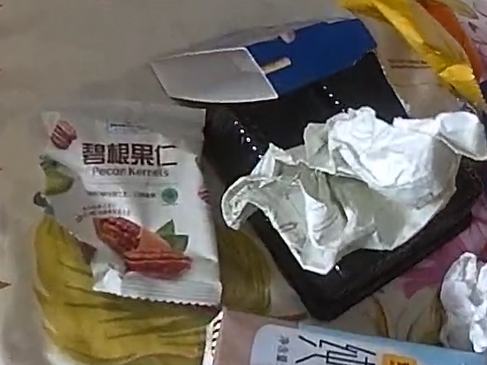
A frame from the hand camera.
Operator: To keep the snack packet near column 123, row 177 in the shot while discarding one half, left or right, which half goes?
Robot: right
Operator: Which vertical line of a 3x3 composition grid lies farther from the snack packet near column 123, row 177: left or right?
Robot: right
